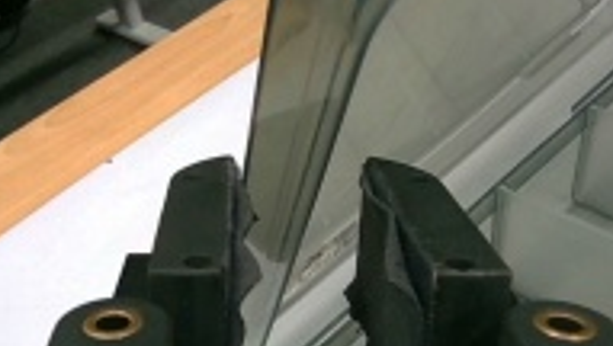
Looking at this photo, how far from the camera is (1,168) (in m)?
0.361

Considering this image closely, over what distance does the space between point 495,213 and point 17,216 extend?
0.752ft

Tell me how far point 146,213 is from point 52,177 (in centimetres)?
9.2

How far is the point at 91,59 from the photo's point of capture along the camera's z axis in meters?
1.825

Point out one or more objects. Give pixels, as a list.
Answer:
- lid (470, 40)

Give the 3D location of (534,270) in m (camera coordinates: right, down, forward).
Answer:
(0.068, 0.030, 0.213)

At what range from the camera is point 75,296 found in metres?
0.254

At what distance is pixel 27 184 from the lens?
0.347m

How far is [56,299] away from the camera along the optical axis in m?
0.254

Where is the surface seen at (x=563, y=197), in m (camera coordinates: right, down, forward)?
(0.089, 0.009, 0.251)

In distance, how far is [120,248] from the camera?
10.68 inches

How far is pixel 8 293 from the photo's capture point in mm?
261

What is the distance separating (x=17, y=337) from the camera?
24.2cm
